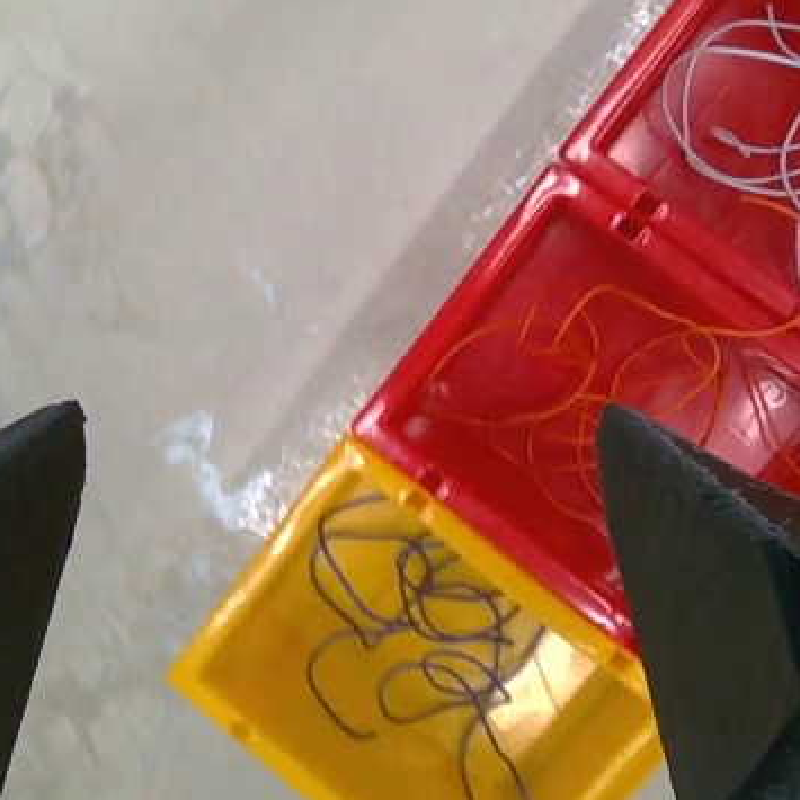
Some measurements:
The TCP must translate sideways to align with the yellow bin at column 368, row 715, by 0.1 centimetres right.
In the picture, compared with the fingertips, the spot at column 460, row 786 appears lower.
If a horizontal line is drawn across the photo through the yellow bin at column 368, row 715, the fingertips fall above it.
